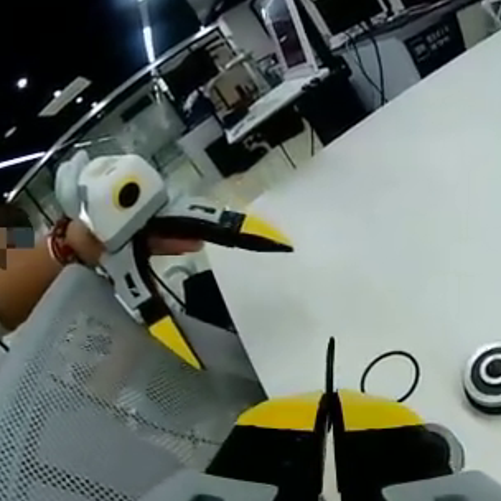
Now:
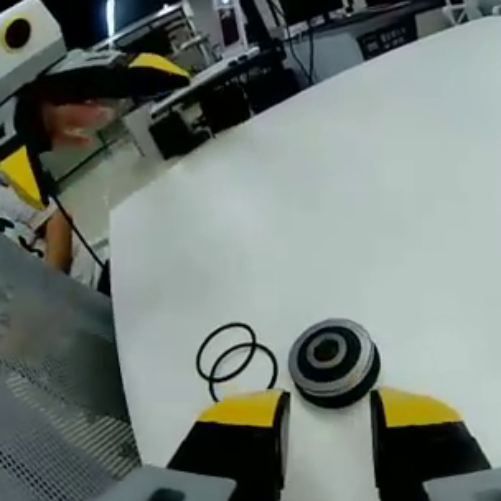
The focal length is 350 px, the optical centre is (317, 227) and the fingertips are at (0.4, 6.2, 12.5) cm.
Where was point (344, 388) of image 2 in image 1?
out of view
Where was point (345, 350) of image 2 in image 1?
out of view
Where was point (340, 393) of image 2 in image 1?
out of view
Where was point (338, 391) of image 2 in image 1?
out of view
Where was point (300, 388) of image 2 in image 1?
[472, 399]
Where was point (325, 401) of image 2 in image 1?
[494, 409]
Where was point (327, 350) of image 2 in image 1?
[496, 368]
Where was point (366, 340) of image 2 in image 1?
out of view
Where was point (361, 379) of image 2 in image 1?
out of view
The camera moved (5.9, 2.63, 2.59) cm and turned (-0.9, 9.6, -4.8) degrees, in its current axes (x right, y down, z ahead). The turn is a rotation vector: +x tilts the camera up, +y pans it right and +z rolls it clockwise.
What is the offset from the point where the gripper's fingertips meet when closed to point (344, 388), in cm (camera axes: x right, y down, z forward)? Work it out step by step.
In image 1: out of view, so can't triangulate
Estimated depth ≈ 14.2 cm
Right of the camera ≈ 1.2 cm
Down from the camera ≈ 7.1 cm
Offset = (right, down, depth) − fingertips = (1.2, 7.1, 14.2) − (0.4, 6.2, 12.5) = (0.8, 0.9, 1.7) cm
Between the fingers? no
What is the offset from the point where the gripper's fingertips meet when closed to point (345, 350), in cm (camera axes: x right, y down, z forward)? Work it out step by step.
In image 1: out of view, so can't triangulate
Estimated depth ≈ 15.2 cm
Right of the camera ≈ 1.2 cm
Down from the camera ≈ 5.6 cm
Offset = (right, down, depth) − fingertips = (1.2, 5.6, 15.2) − (0.4, 6.2, 12.5) = (0.8, -0.6, 2.7) cm
Between the fingers? no
